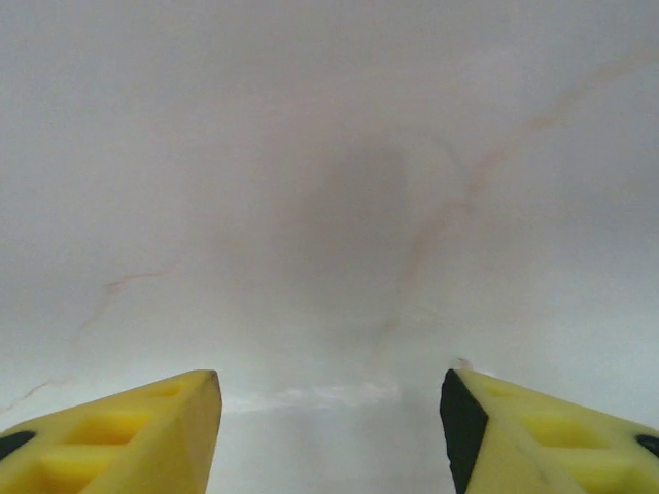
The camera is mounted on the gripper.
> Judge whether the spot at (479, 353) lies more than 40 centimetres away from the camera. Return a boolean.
False
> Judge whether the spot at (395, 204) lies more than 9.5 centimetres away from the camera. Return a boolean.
True
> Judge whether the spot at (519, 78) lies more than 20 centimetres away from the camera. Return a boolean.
False
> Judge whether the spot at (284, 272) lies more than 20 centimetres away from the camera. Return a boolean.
False
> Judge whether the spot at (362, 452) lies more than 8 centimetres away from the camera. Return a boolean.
True
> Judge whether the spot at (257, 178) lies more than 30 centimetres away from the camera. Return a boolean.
False
